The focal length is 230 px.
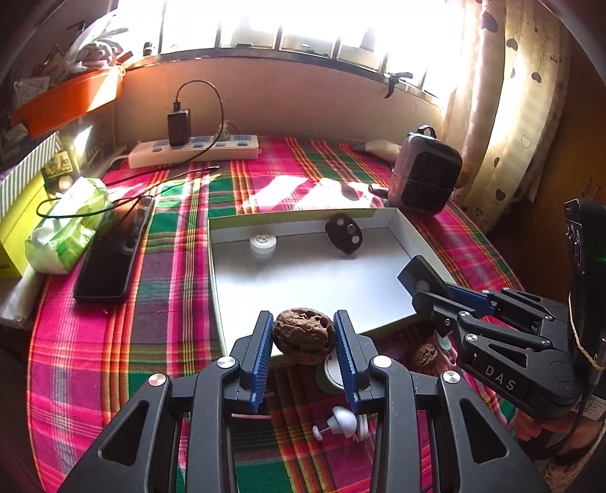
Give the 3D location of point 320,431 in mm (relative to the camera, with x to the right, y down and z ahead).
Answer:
(13, 124, 132)

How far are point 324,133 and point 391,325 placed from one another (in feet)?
1.738

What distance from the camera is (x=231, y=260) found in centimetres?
22.9

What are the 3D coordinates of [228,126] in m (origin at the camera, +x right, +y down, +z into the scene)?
(-0.157, -0.278, 0.422)

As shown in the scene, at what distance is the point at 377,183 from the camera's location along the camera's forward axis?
1.394 feet

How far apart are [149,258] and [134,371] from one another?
0.398 ft

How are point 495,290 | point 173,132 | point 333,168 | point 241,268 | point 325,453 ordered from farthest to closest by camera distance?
point 333,168, point 173,132, point 495,290, point 241,268, point 325,453

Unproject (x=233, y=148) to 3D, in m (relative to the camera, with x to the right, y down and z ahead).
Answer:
(-0.124, -0.195, 0.371)

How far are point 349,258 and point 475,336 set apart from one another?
17.6 cm

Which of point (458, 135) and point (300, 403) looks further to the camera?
point (458, 135)

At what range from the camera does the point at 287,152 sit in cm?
44.6

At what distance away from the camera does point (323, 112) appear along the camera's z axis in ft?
1.651

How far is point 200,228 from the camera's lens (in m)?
0.252

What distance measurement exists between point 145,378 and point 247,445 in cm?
9.4

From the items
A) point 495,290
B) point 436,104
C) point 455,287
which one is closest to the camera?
point 455,287

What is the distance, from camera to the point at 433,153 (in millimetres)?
285

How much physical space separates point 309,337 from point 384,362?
0.124 ft

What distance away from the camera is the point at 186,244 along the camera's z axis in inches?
9.18

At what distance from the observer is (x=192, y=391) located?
6.3cm

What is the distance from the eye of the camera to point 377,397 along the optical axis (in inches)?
2.41

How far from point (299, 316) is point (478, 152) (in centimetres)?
57.6

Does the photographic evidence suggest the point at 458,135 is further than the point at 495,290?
Yes

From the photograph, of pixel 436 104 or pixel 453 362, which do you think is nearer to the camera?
pixel 453 362
